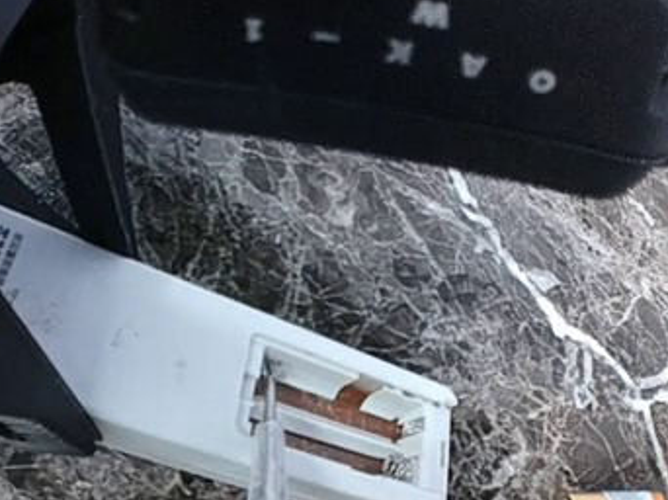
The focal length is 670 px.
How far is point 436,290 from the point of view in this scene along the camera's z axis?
0.698 feet

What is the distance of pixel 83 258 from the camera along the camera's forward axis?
0.126 m

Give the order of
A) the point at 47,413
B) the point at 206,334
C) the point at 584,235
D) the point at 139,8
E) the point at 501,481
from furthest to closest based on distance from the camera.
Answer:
the point at 584,235
the point at 501,481
the point at 206,334
the point at 47,413
the point at 139,8

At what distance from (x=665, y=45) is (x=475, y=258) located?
7.25 inches

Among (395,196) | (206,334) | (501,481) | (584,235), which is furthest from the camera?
(584,235)

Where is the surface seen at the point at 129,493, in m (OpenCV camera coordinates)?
(-0.053, 0.063, 0.161)

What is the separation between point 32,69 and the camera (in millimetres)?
98

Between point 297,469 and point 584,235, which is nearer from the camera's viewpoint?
point 297,469

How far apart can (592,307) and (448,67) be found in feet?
0.684

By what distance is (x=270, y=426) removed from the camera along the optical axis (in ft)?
0.419

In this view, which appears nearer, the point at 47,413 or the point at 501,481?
the point at 47,413

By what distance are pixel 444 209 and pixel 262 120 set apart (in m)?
0.180

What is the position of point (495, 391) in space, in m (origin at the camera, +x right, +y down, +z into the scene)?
(0.052, 0.044, 0.206)

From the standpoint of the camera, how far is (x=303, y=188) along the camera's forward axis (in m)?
0.211

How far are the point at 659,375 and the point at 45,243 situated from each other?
8.49 inches

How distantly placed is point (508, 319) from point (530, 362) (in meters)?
0.016

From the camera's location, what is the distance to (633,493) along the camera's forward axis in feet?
0.656

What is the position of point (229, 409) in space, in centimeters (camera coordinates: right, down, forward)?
(-2.1, 3.2, 13.1)

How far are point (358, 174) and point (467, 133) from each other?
0.562 ft

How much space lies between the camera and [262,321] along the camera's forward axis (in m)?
0.145

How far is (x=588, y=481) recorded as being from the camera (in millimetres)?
205

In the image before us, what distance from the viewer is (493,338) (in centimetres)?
21.3

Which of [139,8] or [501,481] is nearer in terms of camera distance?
[139,8]
